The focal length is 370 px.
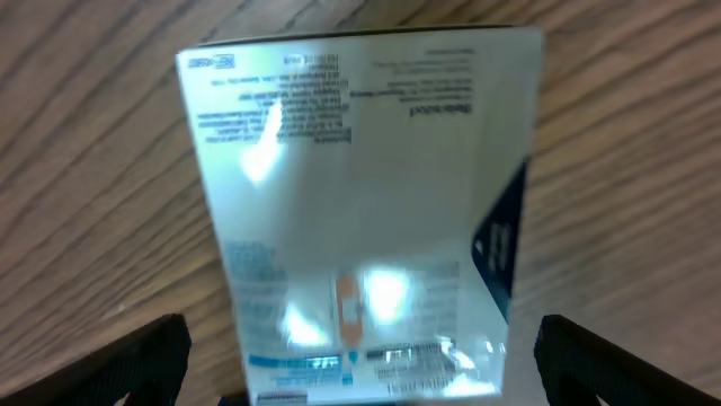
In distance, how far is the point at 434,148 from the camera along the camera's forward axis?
87 millimetres

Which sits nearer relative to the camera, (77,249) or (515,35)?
(515,35)

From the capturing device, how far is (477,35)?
7.8 centimetres

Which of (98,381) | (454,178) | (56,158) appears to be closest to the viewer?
(98,381)

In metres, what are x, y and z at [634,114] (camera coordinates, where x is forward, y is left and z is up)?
(0.117, -0.090, 0.028)

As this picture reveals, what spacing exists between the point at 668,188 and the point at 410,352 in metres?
0.107

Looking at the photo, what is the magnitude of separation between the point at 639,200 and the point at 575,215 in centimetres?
2.3

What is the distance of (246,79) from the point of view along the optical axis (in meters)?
0.079

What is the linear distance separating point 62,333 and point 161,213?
0.252 feet

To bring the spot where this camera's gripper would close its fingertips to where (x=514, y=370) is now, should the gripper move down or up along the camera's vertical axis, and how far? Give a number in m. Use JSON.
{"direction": "down", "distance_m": 0.039}

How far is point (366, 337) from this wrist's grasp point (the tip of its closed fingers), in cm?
1.3

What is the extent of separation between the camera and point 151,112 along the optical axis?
117mm

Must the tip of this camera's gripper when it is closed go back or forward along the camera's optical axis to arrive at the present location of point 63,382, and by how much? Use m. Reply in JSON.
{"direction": "back", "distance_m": 0.035}

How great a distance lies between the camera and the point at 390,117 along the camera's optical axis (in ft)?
0.274

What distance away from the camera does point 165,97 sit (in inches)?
4.55

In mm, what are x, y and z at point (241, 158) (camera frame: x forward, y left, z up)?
(85, 27, 10)

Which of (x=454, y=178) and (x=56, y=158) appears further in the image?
(x=56, y=158)

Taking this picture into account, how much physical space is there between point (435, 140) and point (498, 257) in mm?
38

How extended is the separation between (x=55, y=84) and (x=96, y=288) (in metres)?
0.078

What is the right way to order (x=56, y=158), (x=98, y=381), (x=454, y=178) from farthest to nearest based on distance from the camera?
(x=56, y=158)
(x=454, y=178)
(x=98, y=381)

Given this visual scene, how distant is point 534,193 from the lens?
0.128m

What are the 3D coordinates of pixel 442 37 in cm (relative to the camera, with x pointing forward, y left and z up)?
(7.8, -1.8, 3.5)

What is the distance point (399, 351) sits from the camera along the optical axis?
4.29 inches

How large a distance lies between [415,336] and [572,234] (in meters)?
0.073

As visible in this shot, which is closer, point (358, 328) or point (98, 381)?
point (98, 381)

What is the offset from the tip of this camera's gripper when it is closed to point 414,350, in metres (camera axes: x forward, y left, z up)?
(0.014, -0.017, -0.010)

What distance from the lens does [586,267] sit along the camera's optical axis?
14.0 centimetres
